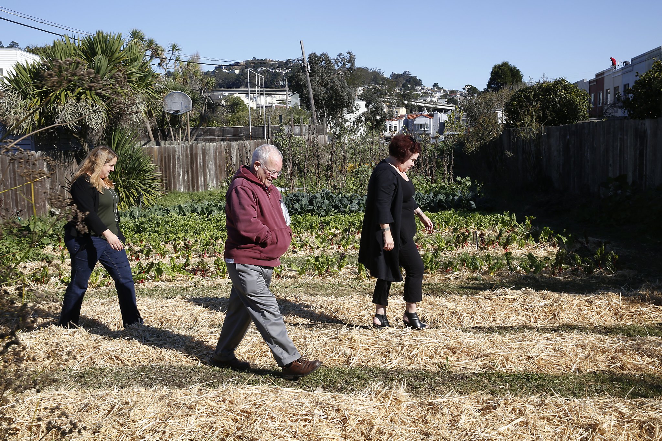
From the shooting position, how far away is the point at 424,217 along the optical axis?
18.6 ft

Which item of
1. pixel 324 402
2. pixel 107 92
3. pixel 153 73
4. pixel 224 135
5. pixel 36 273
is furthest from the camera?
pixel 224 135

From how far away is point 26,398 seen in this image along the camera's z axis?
3805mm

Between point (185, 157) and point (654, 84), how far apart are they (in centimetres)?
1288

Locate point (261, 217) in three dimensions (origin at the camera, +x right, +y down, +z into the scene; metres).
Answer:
(-0.49, -0.02, 4.08)

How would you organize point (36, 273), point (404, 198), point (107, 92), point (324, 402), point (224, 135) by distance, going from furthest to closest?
point (224, 135) > point (36, 273) > point (404, 198) > point (324, 402) > point (107, 92)

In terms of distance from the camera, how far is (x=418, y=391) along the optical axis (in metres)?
4.05

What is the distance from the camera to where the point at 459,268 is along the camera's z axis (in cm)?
773

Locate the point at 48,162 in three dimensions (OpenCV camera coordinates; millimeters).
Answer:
(-1359, -278, 2801)

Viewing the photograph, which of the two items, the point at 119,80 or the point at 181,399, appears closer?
the point at 119,80

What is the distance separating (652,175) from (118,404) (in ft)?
33.7

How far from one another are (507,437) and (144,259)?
6.60 meters

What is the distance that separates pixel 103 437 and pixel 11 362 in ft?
2.96

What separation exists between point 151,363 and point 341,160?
1145cm

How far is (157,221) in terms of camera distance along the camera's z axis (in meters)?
10.6

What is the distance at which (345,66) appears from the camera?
49000 mm

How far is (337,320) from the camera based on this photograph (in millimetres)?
5832

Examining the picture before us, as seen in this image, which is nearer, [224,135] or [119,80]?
[119,80]

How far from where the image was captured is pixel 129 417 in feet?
11.7

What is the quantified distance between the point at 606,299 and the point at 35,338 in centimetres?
557

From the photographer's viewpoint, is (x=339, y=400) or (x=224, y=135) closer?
(x=339, y=400)

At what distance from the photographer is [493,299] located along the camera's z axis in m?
6.32

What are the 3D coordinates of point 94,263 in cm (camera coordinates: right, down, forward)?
(-213, 39, 524)
